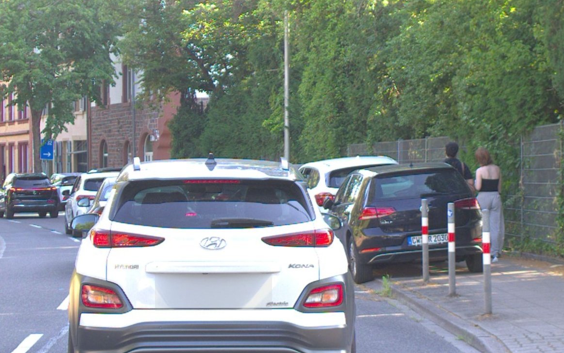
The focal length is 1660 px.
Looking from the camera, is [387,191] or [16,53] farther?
[16,53]

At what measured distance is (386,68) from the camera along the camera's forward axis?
36.3 metres

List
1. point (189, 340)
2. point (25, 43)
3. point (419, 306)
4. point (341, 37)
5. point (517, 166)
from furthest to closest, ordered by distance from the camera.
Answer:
point (25, 43) → point (341, 37) → point (517, 166) → point (419, 306) → point (189, 340)

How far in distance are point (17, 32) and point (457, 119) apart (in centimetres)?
4187

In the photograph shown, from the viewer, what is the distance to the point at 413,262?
817 inches

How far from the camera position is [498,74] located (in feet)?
88.2

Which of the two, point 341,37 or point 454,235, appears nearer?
point 454,235

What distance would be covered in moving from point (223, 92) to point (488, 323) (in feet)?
153

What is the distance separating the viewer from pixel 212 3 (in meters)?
61.3

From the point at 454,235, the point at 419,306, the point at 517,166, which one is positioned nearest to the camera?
the point at 419,306

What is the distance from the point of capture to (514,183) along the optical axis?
2475 centimetres

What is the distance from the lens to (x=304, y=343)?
9.66 m

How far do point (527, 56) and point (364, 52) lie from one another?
15599mm

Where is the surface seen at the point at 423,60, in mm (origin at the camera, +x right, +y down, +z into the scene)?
(2769, -2253, 32754)

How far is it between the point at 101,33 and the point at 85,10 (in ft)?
3.85

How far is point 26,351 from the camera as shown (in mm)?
13908

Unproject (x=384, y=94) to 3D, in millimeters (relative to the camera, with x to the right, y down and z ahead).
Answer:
(2285, -1824, 37348)

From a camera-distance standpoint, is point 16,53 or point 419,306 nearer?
point 419,306

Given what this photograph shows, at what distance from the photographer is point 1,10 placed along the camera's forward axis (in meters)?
74.1

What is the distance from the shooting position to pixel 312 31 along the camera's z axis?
42074 mm

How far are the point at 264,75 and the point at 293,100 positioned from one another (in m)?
9.53

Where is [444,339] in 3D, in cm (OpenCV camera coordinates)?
(146, 145, 1496)

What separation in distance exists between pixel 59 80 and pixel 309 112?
28.0 meters
